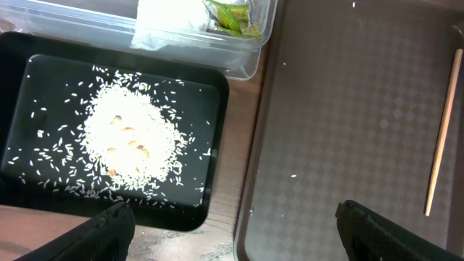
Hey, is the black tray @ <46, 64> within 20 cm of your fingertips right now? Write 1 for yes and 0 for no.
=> 0
